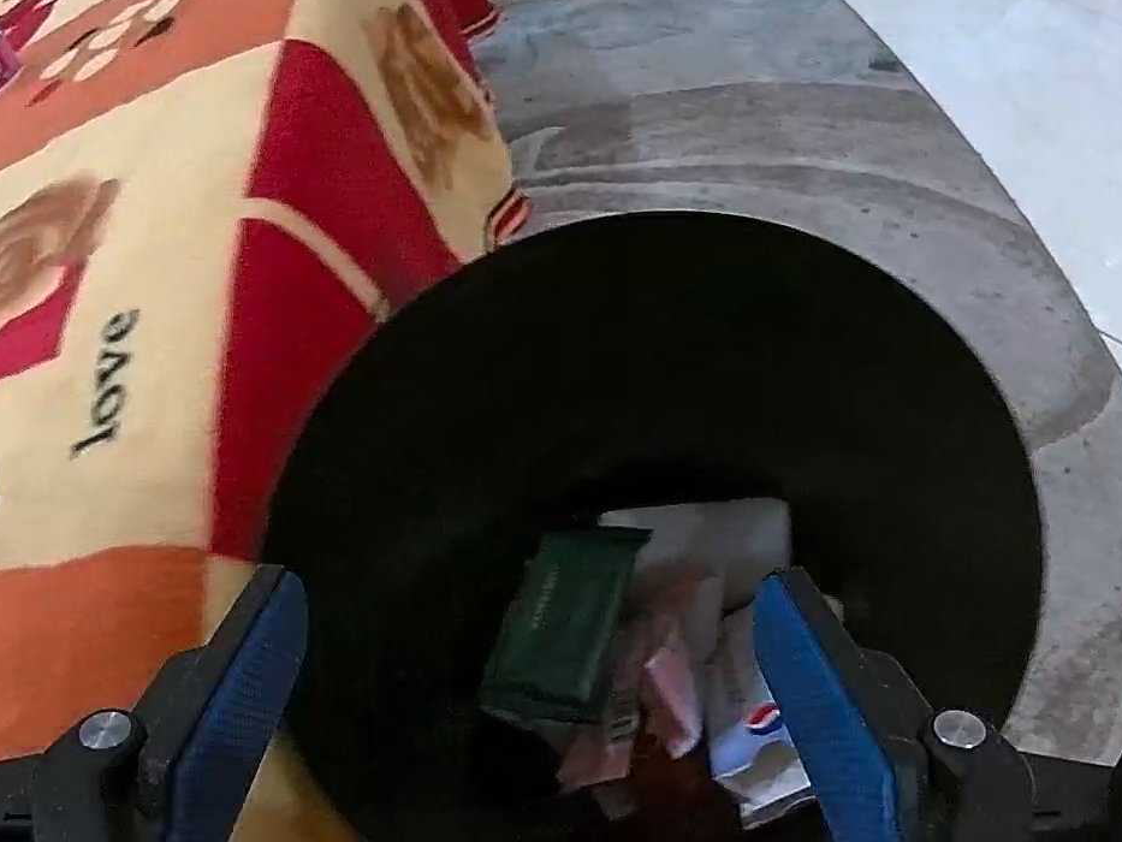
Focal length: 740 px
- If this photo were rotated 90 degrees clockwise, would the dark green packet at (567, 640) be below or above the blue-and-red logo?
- above
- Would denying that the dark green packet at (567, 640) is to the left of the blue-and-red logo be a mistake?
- yes
